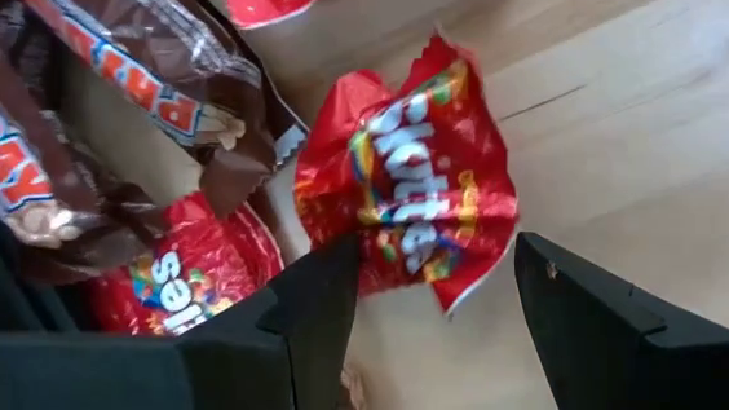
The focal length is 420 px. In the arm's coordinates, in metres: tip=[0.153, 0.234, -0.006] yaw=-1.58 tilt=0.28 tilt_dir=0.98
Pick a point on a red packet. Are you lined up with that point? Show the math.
Red packet: pixel (407, 184)
Going straight down, the gripper lands at: (442, 253)
Gap right in the image: about -0.006 m
Gap up in the image: about 0.022 m
Image right, in the arm's axes = (cos(yaw), sin(yaw)) = (cos(-1.58), sin(-1.58)) = (-0.009, -1.000)
Image up, in the arm's axes = (-sin(yaw), cos(yaw)) = (1.000, -0.009)
Move = gap right * image right + gap up * image up = -0.006 * (-0.009, -1.000) + 0.022 * (1.000, -0.009) = (0.022, 0.006) m
Target = tip + move = (0.153, 0.234) + (0.022, 0.006) = (0.175, 0.240) m
Distance to move = sqrt(0.022^2 + 0.006^2) = 0.023 m
Lined up (within 0.02 m)? 0.023 >= 0.02, so no
